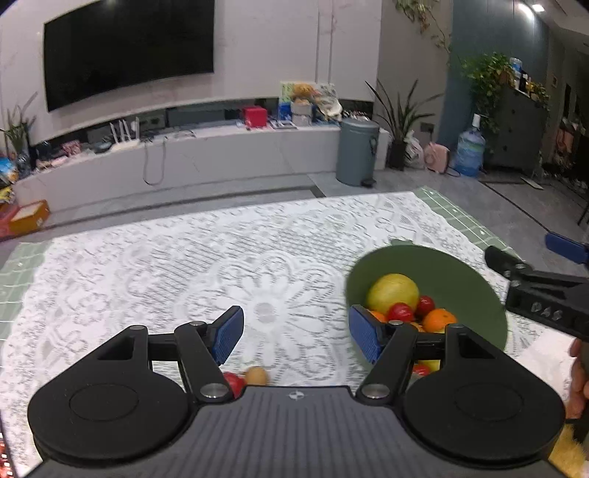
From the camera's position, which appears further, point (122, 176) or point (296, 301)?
point (122, 176)

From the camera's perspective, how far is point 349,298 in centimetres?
28.1

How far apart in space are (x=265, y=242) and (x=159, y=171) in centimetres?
137.0

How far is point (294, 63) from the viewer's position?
5.157ft

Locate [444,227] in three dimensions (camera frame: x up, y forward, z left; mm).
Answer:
(41, 538, -324)

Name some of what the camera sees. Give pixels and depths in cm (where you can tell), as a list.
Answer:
- lace tablecloth (184, 268)
- big yellow-green fruit (391, 293): 30.4 cm
- small tan fruit (256, 375): 25.1 cm
- small red fruit (235, 382)
- green bowl (460, 272): 31.4 cm

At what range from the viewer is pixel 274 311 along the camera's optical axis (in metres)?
0.35

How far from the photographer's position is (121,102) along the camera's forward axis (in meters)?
1.36

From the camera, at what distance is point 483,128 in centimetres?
198.5

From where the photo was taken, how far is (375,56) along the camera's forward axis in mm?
1650

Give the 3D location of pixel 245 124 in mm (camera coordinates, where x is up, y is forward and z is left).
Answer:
(804, 1673, 333)

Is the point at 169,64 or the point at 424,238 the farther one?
the point at 169,64

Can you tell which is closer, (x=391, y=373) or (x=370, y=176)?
(x=391, y=373)

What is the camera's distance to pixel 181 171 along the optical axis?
154.8cm

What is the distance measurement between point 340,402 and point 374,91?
219.6cm

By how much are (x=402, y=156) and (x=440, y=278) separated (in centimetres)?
189.0

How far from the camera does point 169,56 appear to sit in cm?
124.4

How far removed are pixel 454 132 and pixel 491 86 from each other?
646mm
